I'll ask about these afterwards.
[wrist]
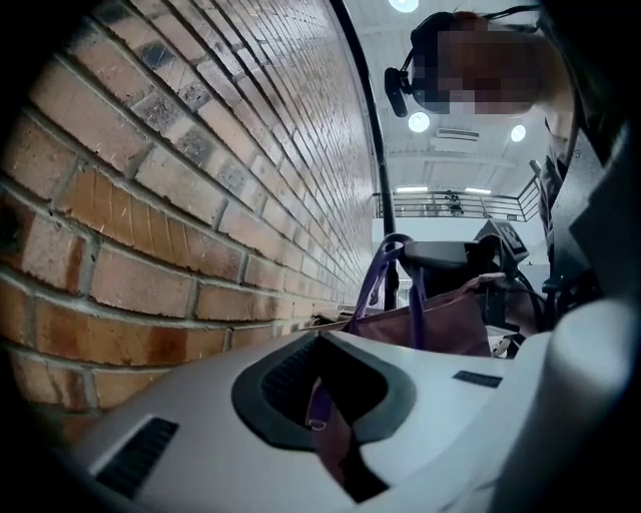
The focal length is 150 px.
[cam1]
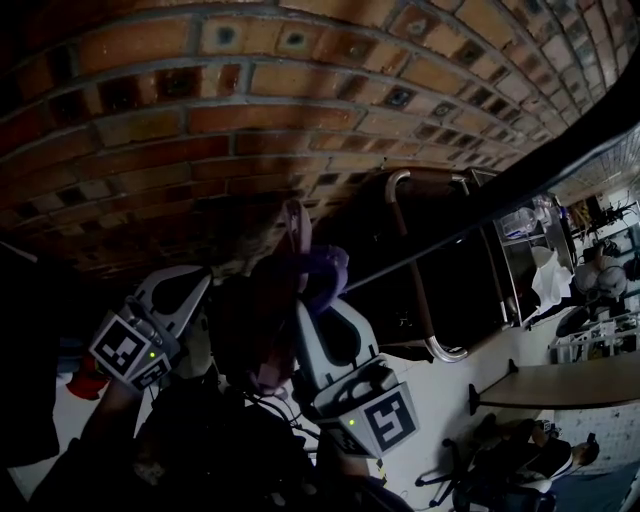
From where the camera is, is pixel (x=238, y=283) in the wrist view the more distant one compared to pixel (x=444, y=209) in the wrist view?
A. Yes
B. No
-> B
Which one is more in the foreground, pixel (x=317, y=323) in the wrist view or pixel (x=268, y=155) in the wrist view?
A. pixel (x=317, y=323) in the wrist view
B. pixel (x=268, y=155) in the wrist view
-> B
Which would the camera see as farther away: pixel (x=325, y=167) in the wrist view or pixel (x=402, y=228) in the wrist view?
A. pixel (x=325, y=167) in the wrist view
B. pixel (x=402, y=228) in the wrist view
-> B
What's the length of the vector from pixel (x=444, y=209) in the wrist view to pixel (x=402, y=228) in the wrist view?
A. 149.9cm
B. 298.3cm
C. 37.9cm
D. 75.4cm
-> A
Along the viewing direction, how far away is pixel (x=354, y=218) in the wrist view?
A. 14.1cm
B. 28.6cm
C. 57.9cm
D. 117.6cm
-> D
